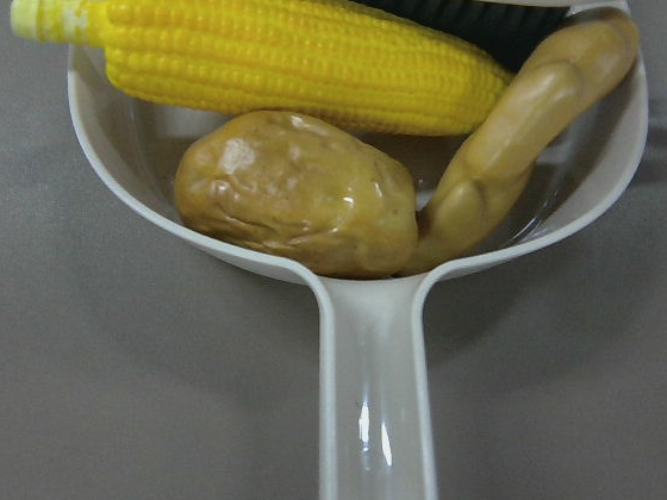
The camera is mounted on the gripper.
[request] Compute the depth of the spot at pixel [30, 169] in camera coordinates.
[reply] 9.3 inches
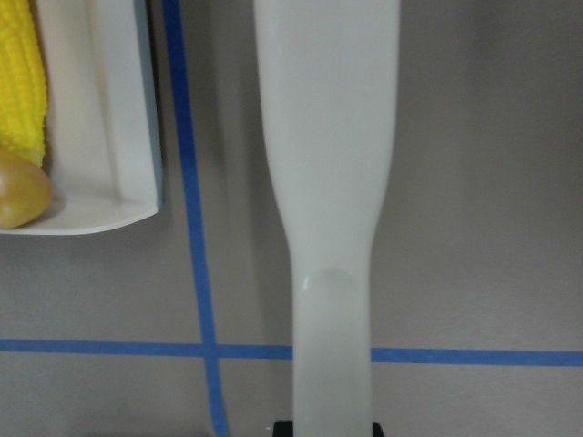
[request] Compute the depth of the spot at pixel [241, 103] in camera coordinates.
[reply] 9.3 inches
